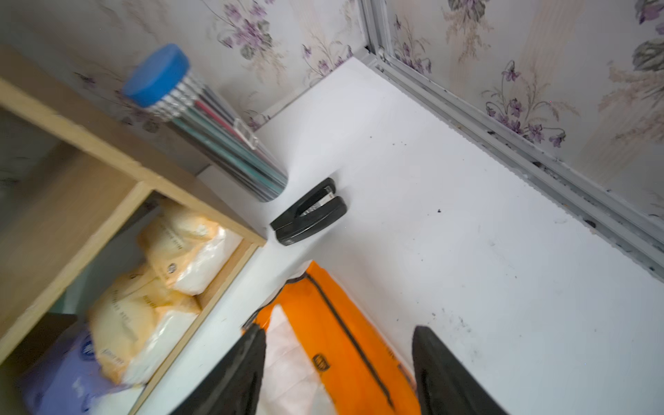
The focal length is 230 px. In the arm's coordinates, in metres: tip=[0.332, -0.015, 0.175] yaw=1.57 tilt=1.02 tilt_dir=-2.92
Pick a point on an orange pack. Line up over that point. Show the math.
Orange pack: pixel (344, 341)
Where the gripper would land: (381, 344)
Offset right in the image ≈ -0.025 m
Offset up in the image ≈ 0.002 m
Image right, in the arm's axes = (cos(yaw), sin(yaw)) = (cos(1.57), sin(1.57)) = (0.001, 1.000)
Image up, in the arm's axes = (-sin(yaw), cos(yaw)) = (-1.000, 0.001)
Move = offset right · image right + offset up · image up = -0.025 · (0.001, 1.000) + 0.002 · (-1.000, 0.001) = (-0.002, -0.025) m
Goal = tip + move = (0.332, -0.015) + (-0.002, -0.025) = (0.330, -0.040) m
Length of the move = √((-0.002)² + (-0.025)²) = 0.025 m
Lined up before the move (within 0.02 m)? 0.025 ≥ 0.02, so no
